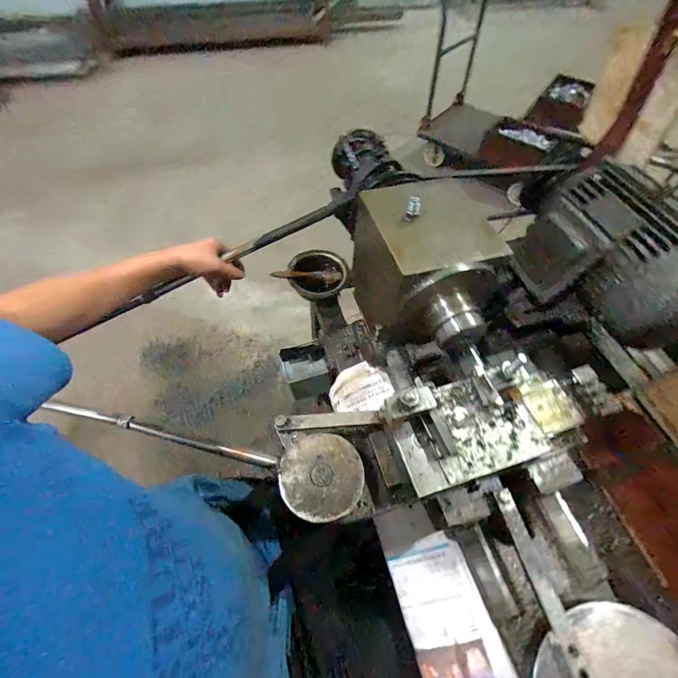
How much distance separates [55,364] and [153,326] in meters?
1.325

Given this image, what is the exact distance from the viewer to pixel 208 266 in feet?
1.696

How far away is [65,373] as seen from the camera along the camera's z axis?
0.344 m

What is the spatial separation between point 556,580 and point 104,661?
529 millimetres

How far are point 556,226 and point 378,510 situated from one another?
0.556 meters

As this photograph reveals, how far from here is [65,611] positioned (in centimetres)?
37.1

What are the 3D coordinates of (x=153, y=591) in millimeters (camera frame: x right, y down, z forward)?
(-231, 315, 424)

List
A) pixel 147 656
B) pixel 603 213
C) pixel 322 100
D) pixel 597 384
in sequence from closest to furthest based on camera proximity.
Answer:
pixel 147 656, pixel 597 384, pixel 603 213, pixel 322 100

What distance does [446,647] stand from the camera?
1.455ft

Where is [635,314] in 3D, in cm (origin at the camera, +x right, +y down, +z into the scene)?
(46.2, -3.8, 53.0)

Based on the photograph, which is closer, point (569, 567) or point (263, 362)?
point (569, 567)

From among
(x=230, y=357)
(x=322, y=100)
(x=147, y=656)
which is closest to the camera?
(x=147, y=656)

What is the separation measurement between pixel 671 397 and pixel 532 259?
29.7 centimetres

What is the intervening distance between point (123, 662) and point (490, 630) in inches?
17.22

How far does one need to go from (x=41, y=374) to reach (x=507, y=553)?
561 millimetres

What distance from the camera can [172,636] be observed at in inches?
16.32

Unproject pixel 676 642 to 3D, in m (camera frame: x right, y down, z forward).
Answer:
(0.347, 0.312, 0.351)

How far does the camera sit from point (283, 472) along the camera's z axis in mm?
408

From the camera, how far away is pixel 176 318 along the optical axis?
1538 mm

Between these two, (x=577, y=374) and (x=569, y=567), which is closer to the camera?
(x=569, y=567)

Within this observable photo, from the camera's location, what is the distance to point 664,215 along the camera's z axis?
53.2 centimetres

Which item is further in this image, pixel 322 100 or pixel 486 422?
pixel 322 100

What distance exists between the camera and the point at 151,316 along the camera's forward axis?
1514 mm
